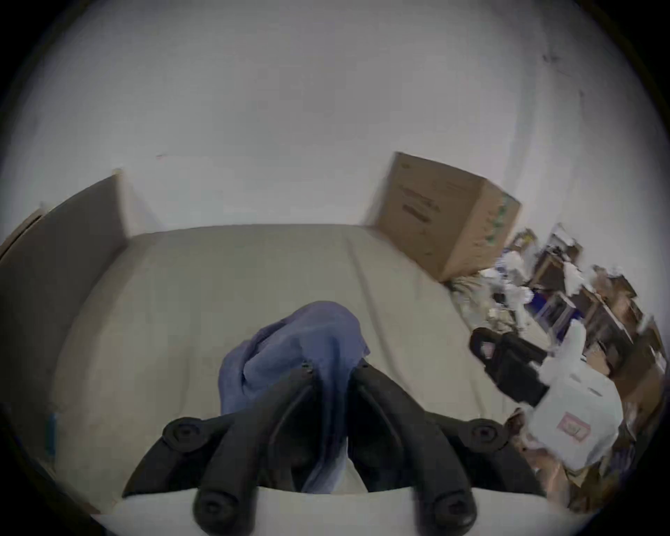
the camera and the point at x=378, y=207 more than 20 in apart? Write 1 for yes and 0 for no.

1

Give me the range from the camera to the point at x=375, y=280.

The camera is 29.3 in from the point at x=375, y=280.

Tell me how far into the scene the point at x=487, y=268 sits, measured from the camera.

37.4 in, roughly.

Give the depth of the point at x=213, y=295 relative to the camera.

20.7 in or so.

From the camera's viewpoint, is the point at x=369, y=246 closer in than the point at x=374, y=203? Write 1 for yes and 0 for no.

1

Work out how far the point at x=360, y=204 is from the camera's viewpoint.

I'd say 44.7 in.

